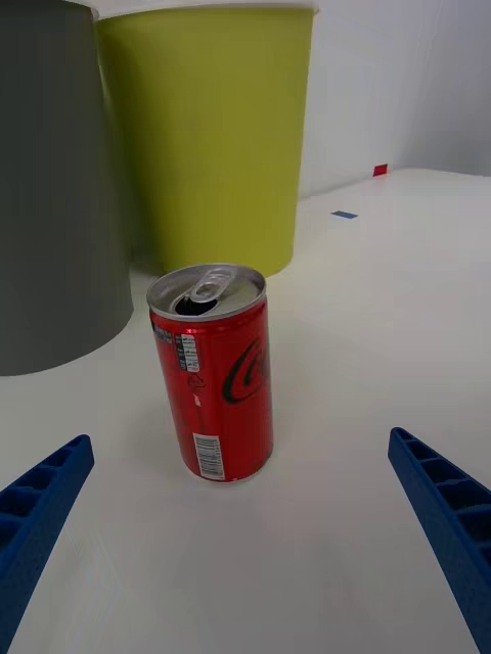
Checking: how far is the red drink can at [215, 372] from my camera right now?
Options: 17 cm | 10 cm | 6 cm | 29 cm
17 cm
From where this photo was taken, how far away is the surface at [414, 81]?
Options: 365 cm | 121 cm | 210 cm | 70 cm
70 cm
Kindly provide the distance between the red drink can at [215, 372] and the surface at [381, 508].
Options: 19 cm | 34 cm | 10 cm
10 cm
how much deeper in the frame is the surface at [92, 250] than the surface at [131, 495]
Options: 10 cm | 20 cm
10 cm
What is the depth separation between the surface at [54, 520] and the surface at [385, 90], the farther of the two?
Options: 56 cm | 109 cm
56 cm
Which is farther away in this picture, the surface at [338, 331] or the surface at [381, 508]?
Options: the surface at [381, 508] | the surface at [338, 331]
the surface at [338, 331]
How far would I have to move to get from the surface at [338, 331] to the surface at [131, 495] in a straight line?
Options: 20 cm | 13 cm | 48 cm | 31 cm
20 cm
